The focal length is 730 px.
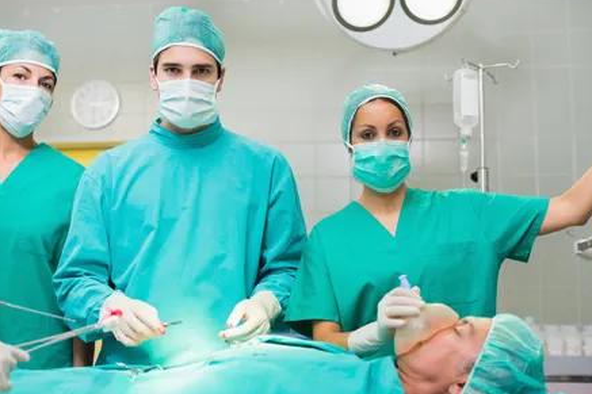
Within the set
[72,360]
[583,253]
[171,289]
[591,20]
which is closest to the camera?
[171,289]

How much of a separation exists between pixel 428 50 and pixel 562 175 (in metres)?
0.90

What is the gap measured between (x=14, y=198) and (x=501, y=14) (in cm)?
259

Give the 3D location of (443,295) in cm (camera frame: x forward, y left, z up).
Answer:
(172, -35, -24)

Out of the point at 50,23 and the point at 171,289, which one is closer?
the point at 171,289

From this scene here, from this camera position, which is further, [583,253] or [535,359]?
[583,253]

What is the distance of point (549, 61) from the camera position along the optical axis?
141 inches

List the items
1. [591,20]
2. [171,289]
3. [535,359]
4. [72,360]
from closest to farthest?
[535,359]
[171,289]
[72,360]
[591,20]

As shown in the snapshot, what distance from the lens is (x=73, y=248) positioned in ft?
5.60

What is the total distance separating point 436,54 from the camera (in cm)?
366

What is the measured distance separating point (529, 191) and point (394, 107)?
1.86 metres

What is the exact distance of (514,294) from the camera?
11.3 ft

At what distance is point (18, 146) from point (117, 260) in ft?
2.07

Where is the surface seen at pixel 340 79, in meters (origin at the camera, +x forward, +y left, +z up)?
(3.72, -0.23, 0.60)

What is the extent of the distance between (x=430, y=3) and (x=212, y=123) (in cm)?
79

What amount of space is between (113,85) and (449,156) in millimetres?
1809

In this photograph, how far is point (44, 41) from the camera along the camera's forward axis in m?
2.12

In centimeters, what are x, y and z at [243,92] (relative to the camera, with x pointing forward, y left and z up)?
(381, 28, 54)

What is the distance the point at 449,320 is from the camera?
137 cm

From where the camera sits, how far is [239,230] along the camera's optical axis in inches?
69.0

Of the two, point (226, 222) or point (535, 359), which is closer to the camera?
point (535, 359)

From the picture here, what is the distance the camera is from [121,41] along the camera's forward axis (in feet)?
13.0

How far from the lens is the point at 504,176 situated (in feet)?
11.6
